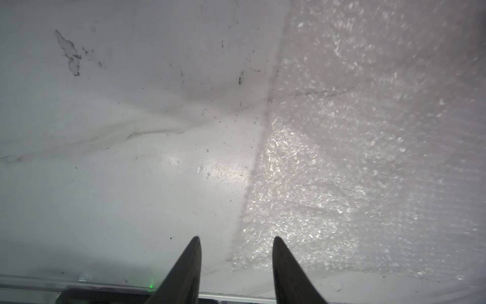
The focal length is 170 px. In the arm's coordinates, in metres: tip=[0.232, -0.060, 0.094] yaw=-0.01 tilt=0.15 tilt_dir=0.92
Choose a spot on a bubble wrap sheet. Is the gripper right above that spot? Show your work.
Bubble wrap sheet: at (368, 190)
Spot straight below the gripper: (233, 173)
Error right in the picture ≈ 0.151 m
Error up in the picture ≈ -0.025 m
Picture right, in the arm's axes = (cos(yaw), sin(yaw)) = (cos(-0.01), sin(-0.01)) = (1.000, -0.010)
Picture up, in the arm's axes = (-sin(yaw), cos(yaw)) = (0.010, 1.000)
Move = error right × picture right + error up × picture up = 0.151 × (1.000, -0.010) + (-0.025) × (0.010, 1.000) = (0.151, -0.027) m
New position = tip + move = (0.232, -0.060) + (0.151, -0.027) = (0.383, -0.087) m
Distance to move = √(0.151² + (-0.027)²) = 0.153 m
Lined up (within 0.02 m)? 0.153 ≥ 0.02, so no
